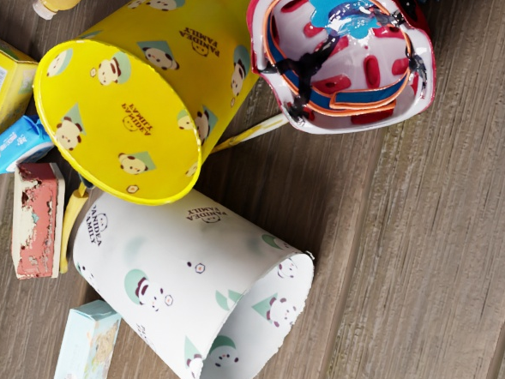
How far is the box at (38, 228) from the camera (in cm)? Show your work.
Edges: (41, 162), (35, 278)
Physical size ≈ 17.8 cm
Size in the image = √((41 − 35)² + (278 − 162)²) = 116 px
Focal length ≈ 790 px
Distance from the camera = focal length × physical size ÷ size in the image = 790 × 17.8 ÷ 116 = 121.2 cm
